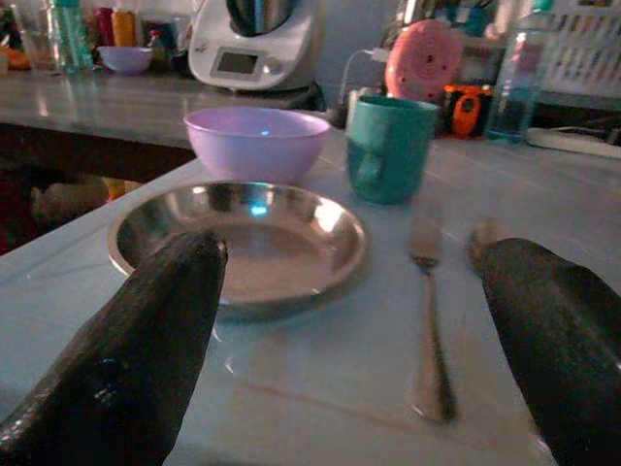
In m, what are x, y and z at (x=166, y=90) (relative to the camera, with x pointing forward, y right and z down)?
(0.898, -0.330, -0.311)

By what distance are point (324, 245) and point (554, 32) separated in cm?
61.9

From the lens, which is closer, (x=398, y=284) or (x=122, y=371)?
(x=122, y=371)

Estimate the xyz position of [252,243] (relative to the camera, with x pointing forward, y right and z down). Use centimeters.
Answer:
(29.6, -4.4, 1.1)

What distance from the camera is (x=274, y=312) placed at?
8.32 inches

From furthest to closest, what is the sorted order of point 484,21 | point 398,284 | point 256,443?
1. point 484,21
2. point 398,284
3. point 256,443

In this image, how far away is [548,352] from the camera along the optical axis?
2.82 inches

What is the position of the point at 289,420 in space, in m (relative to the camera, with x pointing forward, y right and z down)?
(0.167, -0.009, 0.081)

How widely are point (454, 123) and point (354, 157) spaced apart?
423 millimetres

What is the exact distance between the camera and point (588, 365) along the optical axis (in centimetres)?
6.3

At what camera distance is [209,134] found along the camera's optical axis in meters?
0.348

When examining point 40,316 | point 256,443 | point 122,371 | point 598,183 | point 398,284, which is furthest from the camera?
point 598,183

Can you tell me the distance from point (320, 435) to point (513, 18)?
86.8cm

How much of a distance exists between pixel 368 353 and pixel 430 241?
0.460ft

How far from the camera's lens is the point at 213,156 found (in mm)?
366

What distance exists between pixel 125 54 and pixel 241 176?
93.7cm

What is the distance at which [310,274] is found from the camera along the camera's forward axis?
0.262 metres

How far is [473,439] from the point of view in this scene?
16.7 cm

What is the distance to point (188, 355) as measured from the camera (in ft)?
0.246

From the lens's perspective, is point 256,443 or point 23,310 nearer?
point 256,443

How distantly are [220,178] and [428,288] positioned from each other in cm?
23.0

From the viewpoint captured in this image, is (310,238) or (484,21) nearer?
(310,238)

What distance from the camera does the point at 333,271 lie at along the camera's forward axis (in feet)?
0.853
